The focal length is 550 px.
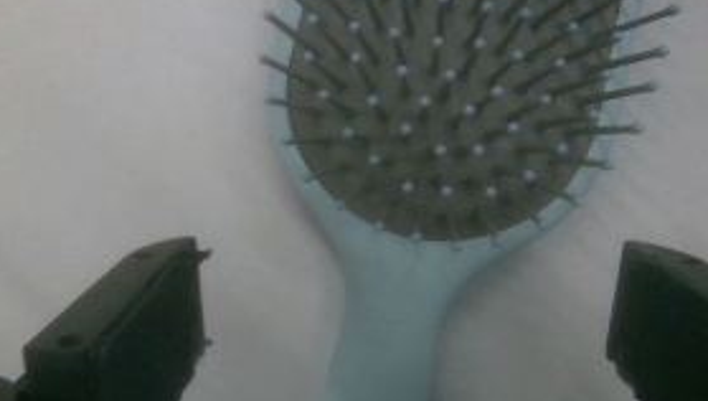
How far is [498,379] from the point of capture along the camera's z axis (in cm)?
12.8

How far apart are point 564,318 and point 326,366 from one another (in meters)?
0.058

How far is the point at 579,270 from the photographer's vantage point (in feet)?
0.419

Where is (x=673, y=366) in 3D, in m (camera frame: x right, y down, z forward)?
(0.047, 0.025, 0.080)

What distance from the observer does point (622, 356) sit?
92mm

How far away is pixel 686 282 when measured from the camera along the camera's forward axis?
78 millimetres

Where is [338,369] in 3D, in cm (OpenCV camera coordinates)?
(-0.3, 3.6, 11.5)

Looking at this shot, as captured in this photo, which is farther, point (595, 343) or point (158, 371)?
point (595, 343)

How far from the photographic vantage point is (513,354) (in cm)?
12.8

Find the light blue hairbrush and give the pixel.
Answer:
(427, 181)

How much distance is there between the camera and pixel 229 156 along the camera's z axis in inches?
5.37

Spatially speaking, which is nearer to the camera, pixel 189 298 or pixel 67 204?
pixel 189 298

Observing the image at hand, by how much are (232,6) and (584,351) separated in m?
0.119

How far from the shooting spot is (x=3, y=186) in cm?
14.0

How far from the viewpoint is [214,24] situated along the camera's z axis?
0.455 feet

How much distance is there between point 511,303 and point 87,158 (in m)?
0.110
